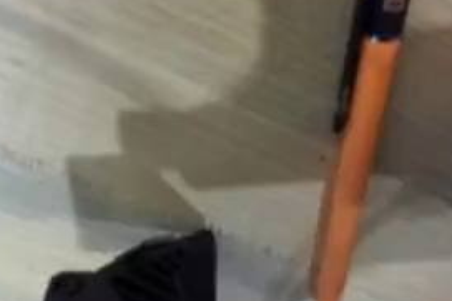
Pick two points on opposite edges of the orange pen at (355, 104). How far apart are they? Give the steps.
Physical size ≈ 1.4 cm
Edge pixels: (339, 101), (386, 110)
Size in pixels = √((386 - 339)² + (110 - 101)²) = 48 px
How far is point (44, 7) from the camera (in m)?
0.158
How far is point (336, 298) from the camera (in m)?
0.228
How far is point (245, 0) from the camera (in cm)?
16.1
